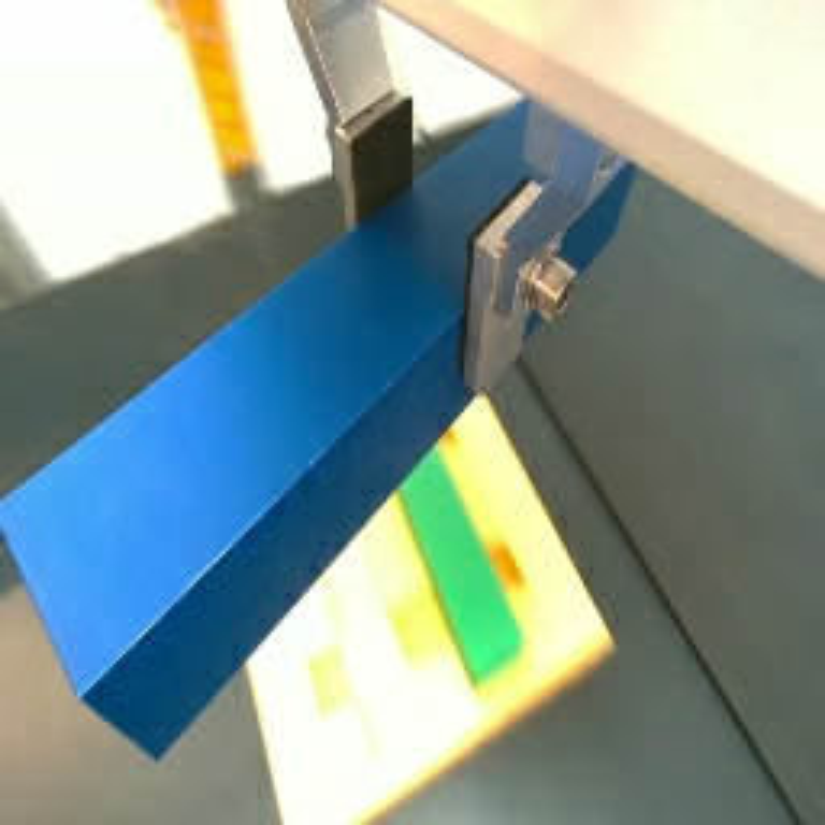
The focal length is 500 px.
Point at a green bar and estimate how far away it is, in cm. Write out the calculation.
Location: (478, 617)
Edges: (433, 576), (483, 555)
Size in pixels = √((483 - 433)² + (576 - 555)²) = 54 px
Physical size ≈ 3.6 cm
Depth = focal length × physical size / size in pixels = 500 × 3.6 / 54 = 33.3 cm
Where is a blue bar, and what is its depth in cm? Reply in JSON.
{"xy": [162, 549], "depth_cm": 8.7}
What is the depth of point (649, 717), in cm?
36.9
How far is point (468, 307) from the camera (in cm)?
11.6
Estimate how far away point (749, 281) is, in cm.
37.0
